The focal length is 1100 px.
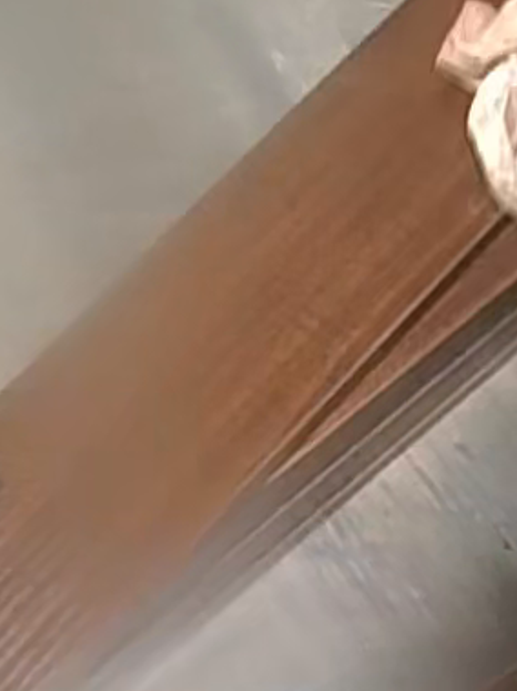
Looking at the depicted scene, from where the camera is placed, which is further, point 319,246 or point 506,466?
point 506,466

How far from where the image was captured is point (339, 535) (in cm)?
43.7

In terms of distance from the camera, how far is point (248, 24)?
1.764 ft

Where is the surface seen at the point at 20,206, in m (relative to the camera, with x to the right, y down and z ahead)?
(-0.105, -0.061, 0.512)

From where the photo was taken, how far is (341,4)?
535 mm

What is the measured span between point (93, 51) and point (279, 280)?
224mm

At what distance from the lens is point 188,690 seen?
0.420 m

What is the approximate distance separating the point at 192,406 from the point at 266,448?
0.090 ft

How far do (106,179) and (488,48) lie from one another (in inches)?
8.06

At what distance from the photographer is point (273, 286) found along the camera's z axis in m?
0.366

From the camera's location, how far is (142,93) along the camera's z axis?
526mm

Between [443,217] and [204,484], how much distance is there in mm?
119

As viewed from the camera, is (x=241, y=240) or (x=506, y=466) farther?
(x=506, y=466)

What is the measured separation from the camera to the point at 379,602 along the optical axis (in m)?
0.429

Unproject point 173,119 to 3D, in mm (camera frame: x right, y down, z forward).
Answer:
(-37, -102, 518)

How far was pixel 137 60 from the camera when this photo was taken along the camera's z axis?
536mm

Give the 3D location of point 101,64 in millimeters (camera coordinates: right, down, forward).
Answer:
(-72, -130, 537)

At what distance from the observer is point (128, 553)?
0.351m

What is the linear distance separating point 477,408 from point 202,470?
149 mm

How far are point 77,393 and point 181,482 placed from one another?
1.79 inches
